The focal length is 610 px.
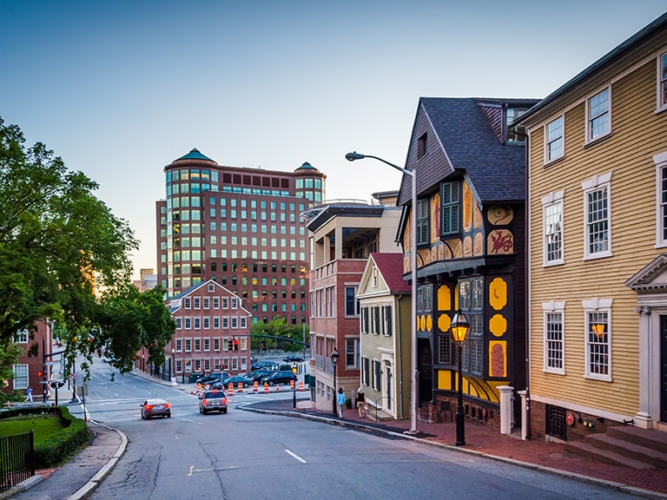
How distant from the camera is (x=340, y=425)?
100ft

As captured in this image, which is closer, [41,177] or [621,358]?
[621,358]

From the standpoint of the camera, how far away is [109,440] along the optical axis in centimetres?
2331

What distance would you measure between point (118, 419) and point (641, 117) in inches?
1500

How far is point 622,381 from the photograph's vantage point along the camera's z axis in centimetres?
1575

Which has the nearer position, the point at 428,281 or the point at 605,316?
the point at 605,316

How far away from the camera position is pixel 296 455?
16921mm

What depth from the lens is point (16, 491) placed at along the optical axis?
38.9ft

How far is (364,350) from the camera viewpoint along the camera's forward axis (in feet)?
130

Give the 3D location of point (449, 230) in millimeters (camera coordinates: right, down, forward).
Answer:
(4620, -783, 24680)

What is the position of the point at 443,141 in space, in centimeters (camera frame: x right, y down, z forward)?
(436, -432, 2459)

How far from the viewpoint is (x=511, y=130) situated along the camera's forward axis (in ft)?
80.8

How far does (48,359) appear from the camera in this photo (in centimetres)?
6224

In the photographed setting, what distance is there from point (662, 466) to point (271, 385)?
6457cm

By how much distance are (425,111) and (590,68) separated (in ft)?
34.1

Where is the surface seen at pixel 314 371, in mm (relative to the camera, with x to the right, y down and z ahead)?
(-1621, 10389, 51691)

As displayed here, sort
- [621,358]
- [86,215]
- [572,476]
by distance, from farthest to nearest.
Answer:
[86,215], [621,358], [572,476]

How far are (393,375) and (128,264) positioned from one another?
15050 mm

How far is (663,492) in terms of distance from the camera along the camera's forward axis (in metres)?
11.0

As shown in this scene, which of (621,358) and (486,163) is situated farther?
(486,163)

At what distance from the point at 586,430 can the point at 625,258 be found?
5069 millimetres

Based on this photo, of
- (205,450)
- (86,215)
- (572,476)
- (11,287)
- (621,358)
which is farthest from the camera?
(86,215)

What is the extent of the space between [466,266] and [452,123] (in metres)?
6.42
